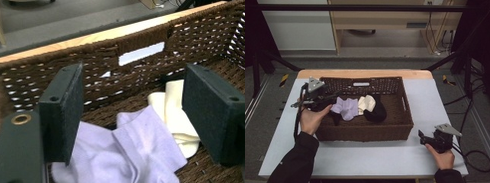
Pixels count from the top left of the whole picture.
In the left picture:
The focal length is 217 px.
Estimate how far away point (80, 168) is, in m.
0.221
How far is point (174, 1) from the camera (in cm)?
183.5
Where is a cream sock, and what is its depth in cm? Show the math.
Pixel: (175, 112)
Opposite edges: (165, 91), (200, 142)
Span in the image = √((200 − 165)² + (142 − 91)²) = 62 px
True span ≈ 8.2 cm
Depth = focal length × true span ÷ span in the image = 217 × 8.2 ÷ 62 = 28.7 cm
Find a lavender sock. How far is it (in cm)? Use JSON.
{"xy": [133, 146], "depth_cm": 23.8}
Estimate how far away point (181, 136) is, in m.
0.274
